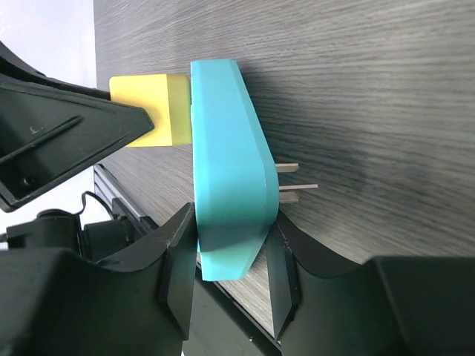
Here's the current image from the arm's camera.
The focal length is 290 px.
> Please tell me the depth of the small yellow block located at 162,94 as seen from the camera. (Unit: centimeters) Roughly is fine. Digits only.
16
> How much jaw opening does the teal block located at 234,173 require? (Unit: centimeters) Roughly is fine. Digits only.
3
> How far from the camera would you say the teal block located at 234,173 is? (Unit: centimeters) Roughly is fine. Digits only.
10
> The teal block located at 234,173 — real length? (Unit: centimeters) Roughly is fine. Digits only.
13
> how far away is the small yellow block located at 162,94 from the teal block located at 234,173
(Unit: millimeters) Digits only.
83
